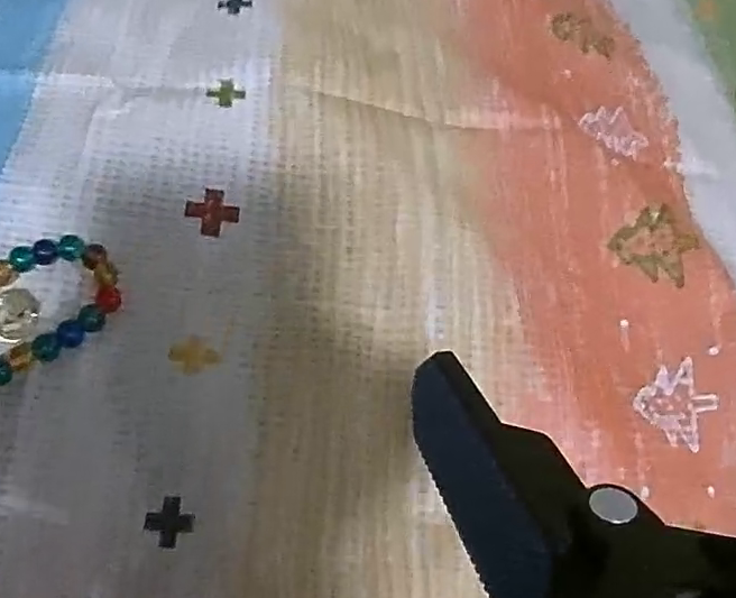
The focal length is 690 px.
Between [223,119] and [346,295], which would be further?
[223,119]

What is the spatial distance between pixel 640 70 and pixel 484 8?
9.4 cm

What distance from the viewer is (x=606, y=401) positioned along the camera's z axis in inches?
9.72

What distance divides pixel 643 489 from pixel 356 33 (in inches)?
9.20

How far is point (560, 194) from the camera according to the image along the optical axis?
0.285m

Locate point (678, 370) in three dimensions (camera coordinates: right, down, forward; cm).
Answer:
(12.7, 3.2, 25.9)

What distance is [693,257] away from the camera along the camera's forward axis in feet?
0.937

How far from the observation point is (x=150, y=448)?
0.666ft

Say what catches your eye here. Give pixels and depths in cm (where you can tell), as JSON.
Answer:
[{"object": "multicolored bead bracelet", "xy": [33, 310]}, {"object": "striped cloth", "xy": [417, 85], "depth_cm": 29.6}]

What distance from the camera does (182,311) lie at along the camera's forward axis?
0.745 ft

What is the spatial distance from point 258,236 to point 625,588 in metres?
0.196

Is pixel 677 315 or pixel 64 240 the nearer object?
pixel 64 240

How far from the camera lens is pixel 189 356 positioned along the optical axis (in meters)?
0.220

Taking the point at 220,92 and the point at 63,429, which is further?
the point at 220,92

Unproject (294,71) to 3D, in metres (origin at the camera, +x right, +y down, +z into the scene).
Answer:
(-0.030, -0.098, 0.285)

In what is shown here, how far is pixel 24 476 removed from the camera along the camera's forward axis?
19.0 cm

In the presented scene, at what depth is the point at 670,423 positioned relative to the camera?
0.816 feet

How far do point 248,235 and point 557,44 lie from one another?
20.1 cm
